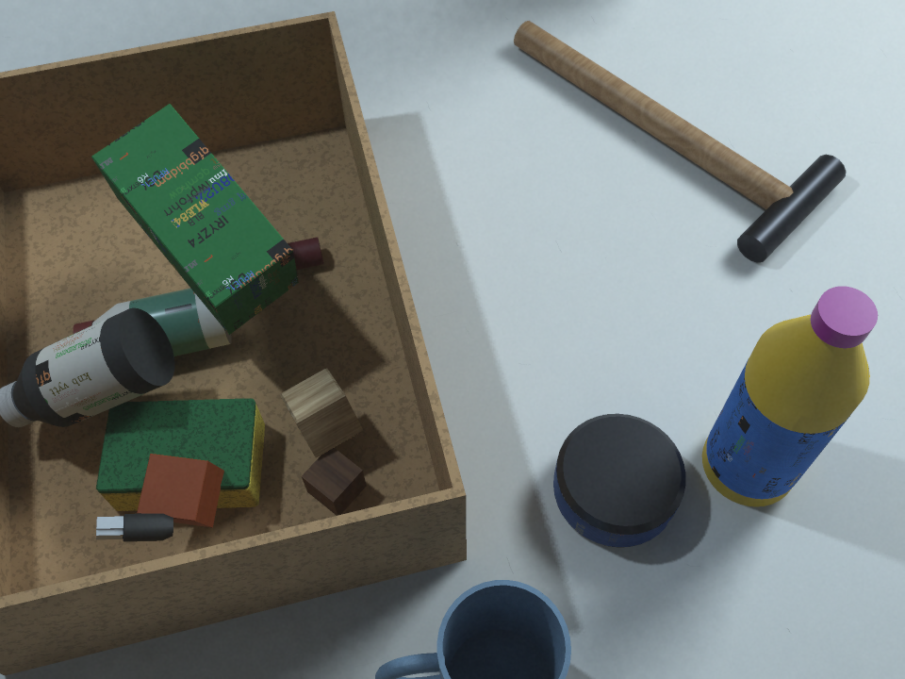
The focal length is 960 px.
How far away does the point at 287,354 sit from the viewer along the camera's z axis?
0.712m

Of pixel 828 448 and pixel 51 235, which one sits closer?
pixel 828 448

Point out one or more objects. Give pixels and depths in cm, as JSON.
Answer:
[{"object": "hammer", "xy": [696, 145], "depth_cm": 78.1}, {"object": "bottle", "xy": [90, 372], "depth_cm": 60.4}]

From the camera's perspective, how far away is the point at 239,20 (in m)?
0.895

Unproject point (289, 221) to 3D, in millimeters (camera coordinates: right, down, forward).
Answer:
(-131, -96, 774)

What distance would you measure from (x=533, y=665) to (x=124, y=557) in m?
0.277

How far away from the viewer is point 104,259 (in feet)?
2.485

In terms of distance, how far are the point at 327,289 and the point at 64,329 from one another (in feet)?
0.657

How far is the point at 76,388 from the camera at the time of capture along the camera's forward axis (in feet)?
1.999

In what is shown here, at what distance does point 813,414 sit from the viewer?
52.8 centimetres

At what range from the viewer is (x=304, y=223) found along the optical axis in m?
0.772

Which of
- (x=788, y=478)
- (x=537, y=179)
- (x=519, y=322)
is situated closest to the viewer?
(x=788, y=478)

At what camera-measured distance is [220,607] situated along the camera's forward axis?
0.593m

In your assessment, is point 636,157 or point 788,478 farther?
point 636,157

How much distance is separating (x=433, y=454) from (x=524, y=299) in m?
0.161

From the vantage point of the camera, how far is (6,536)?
638mm

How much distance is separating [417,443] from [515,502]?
0.263ft

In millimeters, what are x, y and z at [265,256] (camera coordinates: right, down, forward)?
(-120, -53, 616)
